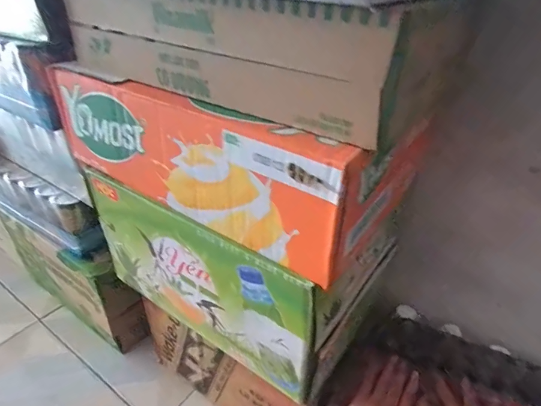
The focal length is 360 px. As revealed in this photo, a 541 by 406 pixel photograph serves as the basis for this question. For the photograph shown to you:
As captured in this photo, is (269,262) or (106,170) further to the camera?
(106,170)

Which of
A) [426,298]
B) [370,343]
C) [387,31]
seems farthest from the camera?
[426,298]

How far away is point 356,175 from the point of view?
0.277 meters

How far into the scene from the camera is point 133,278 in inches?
22.65

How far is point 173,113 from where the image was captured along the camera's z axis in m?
0.353

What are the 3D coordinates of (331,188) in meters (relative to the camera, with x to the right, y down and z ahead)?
(0.046, -0.011, 0.275)

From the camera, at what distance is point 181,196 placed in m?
0.405

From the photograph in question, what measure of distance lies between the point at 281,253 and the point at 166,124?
0.171 meters

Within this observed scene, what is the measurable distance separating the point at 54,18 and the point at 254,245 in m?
0.477

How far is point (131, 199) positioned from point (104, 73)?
15.1cm

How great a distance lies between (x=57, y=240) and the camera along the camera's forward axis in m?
0.691

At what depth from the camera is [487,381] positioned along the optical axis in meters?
0.447

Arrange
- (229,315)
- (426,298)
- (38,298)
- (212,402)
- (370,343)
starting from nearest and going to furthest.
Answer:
1. (229,315)
2. (370,343)
3. (426,298)
4. (212,402)
5. (38,298)

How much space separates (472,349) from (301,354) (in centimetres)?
26.1

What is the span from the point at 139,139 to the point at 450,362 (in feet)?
1.558

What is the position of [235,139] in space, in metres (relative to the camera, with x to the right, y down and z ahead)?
(-0.031, -0.056, 0.322)

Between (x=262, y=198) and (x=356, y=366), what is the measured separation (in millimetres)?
286

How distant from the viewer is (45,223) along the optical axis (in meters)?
0.683

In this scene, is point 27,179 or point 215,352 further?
point 27,179

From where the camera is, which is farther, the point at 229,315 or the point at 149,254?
the point at 149,254

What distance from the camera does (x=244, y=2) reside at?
11.15 inches

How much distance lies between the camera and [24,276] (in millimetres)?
878

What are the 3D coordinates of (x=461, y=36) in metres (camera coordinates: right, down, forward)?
(0.175, -0.152, 0.329)
